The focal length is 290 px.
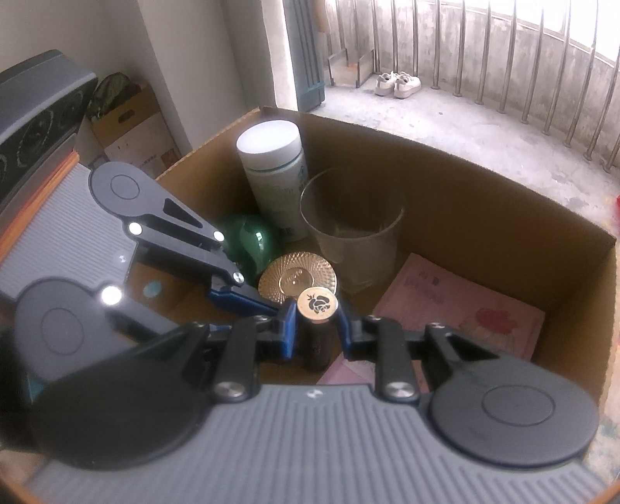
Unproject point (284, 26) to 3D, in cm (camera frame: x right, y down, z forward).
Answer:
(-11.7, -76.9, 81.8)

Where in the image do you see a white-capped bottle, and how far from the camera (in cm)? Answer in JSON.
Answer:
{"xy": [273, 175], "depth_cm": 23.0}

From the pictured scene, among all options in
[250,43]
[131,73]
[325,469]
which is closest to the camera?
[325,469]

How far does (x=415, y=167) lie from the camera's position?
0.664ft

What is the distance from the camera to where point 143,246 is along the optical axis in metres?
0.140

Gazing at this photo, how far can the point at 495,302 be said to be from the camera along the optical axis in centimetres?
20.4

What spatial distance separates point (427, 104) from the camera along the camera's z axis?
4.613ft

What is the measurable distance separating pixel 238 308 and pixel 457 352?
0.140 meters

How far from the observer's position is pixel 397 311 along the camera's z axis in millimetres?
230

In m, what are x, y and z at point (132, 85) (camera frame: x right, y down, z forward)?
(-0.796, -0.674, 0.921)

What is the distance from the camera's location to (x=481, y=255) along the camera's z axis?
0.207m

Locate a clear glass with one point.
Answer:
[351,229]

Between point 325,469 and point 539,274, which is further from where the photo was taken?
point 539,274

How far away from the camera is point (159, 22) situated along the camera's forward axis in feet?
2.104

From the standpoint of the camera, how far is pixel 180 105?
0.891 meters

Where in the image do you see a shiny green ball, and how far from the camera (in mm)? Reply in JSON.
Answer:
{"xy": [248, 242], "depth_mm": 244}

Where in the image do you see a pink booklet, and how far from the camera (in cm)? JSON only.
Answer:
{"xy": [461, 310], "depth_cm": 21.2}

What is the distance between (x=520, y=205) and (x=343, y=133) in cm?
14.8

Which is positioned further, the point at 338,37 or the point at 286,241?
the point at 338,37

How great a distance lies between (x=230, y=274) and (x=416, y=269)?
16.3cm

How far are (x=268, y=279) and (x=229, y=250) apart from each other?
52 millimetres
